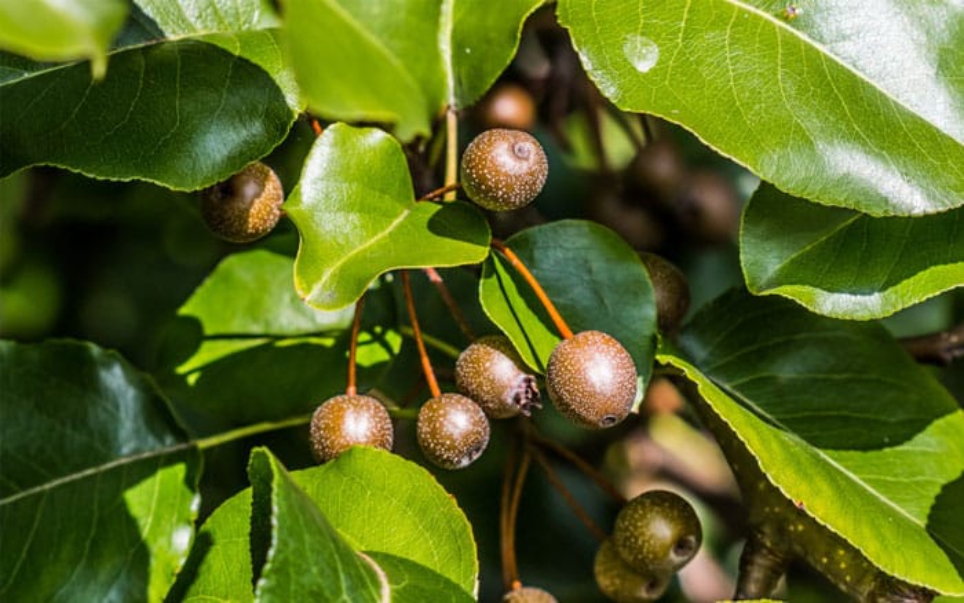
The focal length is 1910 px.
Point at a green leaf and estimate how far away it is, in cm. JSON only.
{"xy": [266, 344], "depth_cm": 28.3}
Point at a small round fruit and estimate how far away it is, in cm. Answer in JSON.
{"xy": [591, 379], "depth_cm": 23.5}
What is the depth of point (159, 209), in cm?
34.8
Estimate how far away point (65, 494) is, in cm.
26.7
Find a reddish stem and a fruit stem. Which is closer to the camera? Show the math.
Reddish stem: at (419, 337), depth: about 25.2 cm
Fruit stem: at (511, 510), depth: about 27.8 cm
Comparison: 25.2 < 27.8
Answer: reddish stem
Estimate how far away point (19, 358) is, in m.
0.278
